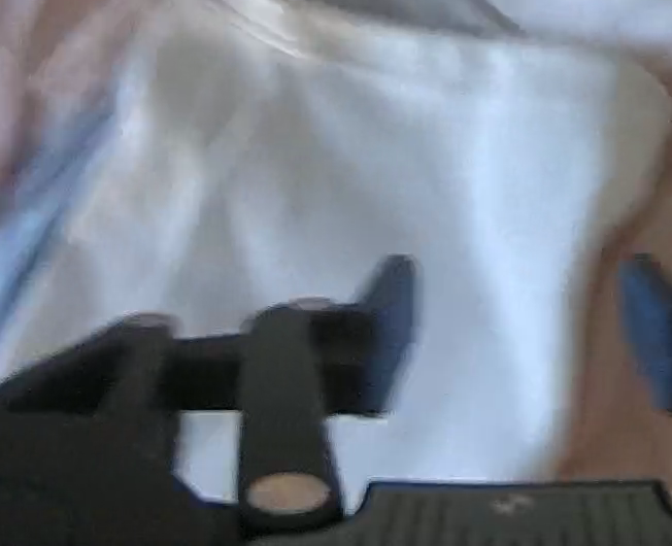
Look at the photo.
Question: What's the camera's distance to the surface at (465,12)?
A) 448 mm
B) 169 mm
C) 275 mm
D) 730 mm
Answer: C) 275 mm

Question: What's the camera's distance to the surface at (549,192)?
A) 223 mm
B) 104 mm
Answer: A) 223 mm

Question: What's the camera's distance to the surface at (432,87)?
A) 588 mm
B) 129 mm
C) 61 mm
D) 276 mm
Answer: D) 276 mm

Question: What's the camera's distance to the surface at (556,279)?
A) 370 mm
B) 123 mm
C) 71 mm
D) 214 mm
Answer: D) 214 mm

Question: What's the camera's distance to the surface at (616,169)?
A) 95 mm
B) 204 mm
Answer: B) 204 mm

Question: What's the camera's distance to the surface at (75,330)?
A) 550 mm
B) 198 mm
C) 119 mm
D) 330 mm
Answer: D) 330 mm

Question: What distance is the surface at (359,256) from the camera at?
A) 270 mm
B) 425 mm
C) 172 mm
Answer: A) 270 mm

